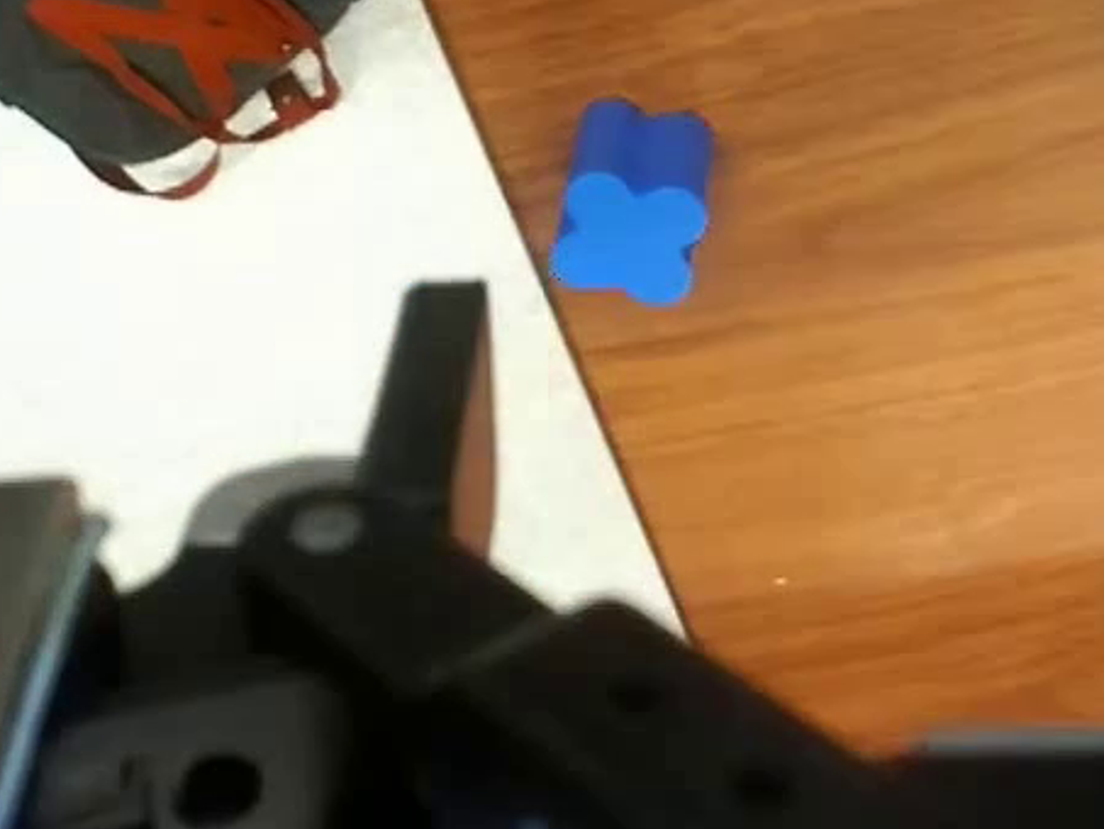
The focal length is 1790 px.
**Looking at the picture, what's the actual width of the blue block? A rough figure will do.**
4 cm.

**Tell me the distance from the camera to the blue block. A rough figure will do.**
45 cm.

